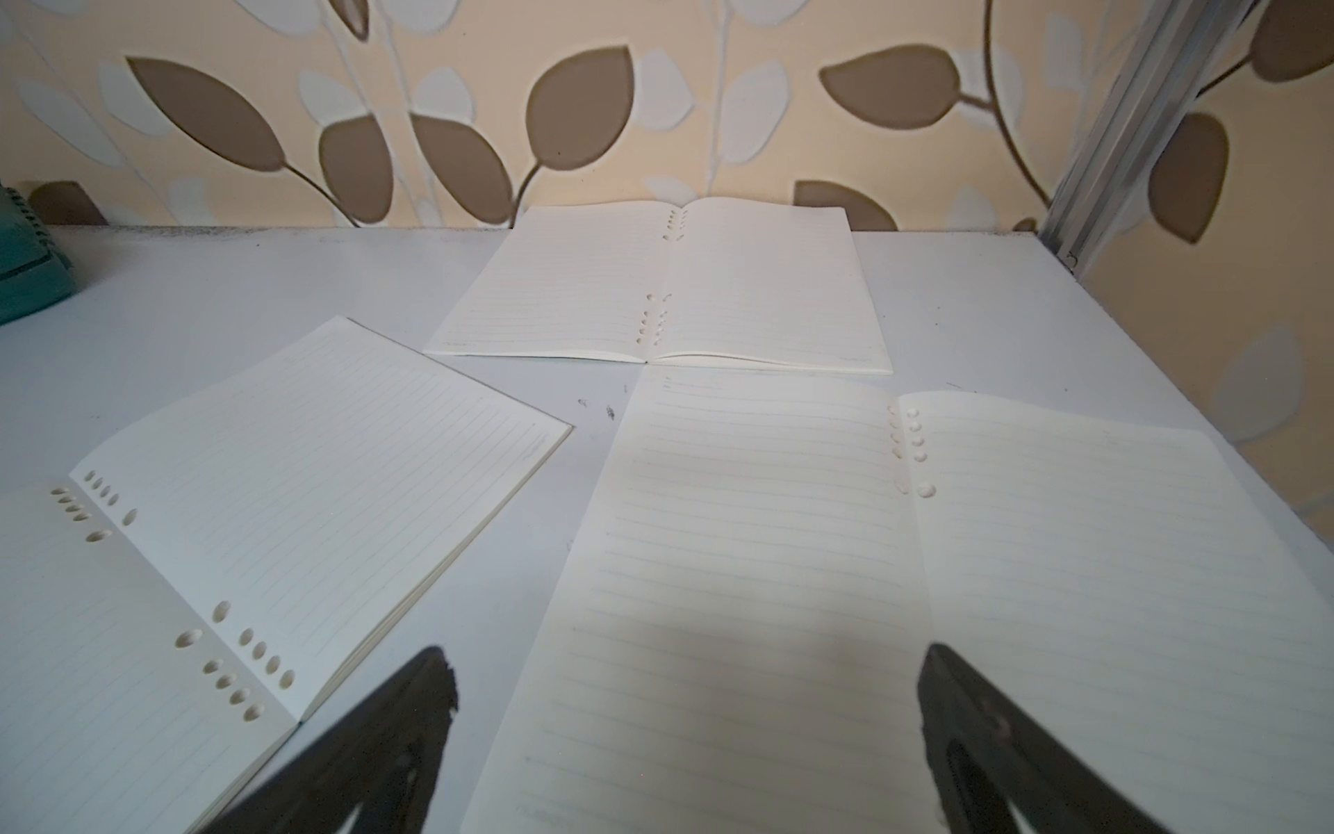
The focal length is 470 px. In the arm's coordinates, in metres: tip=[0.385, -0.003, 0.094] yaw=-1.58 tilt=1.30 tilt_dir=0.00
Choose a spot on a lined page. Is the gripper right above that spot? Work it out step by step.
Lined page: at (715, 702)
Going straight down, the gripper lands at: (679, 783)
Offset right in the picture ≈ 0.014 m
Offset up in the picture ≈ 0.021 m
Picture right, in the arm's axes = (cos(yaw), sin(yaw)) = (cos(-1.58), sin(-1.58)) = (-0.009, -1.000)
Picture up, in the arm's axes = (-sin(yaw), cos(yaw)) = (1.000, -0.009)
Move = offset right · picture right + offset up · picture up = 0.014 · (-0.009, -1.000) + 0.021 · (1.000, -0.009) = (0.021, -0.014) m
Target = tip + move = (0.385, -0.003) + (0.021, -0.014) = (0.406, -0.017) m
Length of the move = √(0.021² + (-0.014)²) = 0.025 m
Lined up (within 0.02 m)? 0.025 ≥ 0.02, so no
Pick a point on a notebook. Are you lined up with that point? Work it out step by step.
Notebook: at (715, 282)
Going straight down, the gripper lands at: (679, 783)
Offset right in the picture ≈ 0.031 m
Offset up in the picture ≈ 0.288 m
Picture right, in the arm's axes = (cos(yaw), sin(yaw)) = (cos(-1.58), sin(-1.58)) = (-0.009, -1.000)
Picture up, in the arm's axes = (-sin(yaw), cos(yaw)) = (1.000, -0.009)
Move = offset right · picture right + offset up · picture up = 0.031 · (-0.009, -1.000) + 0.288 · (1.000, -0.009) = (0.288, -0.034) m
Target = tip + move = (0.385, -0.003) + (0.288, -0.034) = (0.673, -0.037) m
Length of the move = √(0.288² + (-0.034)²) = 0.290 m
Lined up (within 0.02 m)? 0.290 ≥ 0.02, so no
